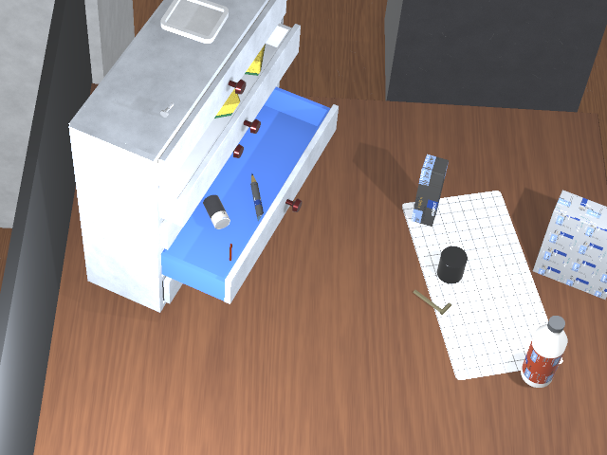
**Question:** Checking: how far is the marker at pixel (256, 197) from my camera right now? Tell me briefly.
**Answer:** About 2.68 metres from the camera.

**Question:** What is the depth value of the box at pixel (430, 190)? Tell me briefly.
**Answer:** It's 2.73 metres away.

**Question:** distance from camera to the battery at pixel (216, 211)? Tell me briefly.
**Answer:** Somewhere near 2.64 metres.

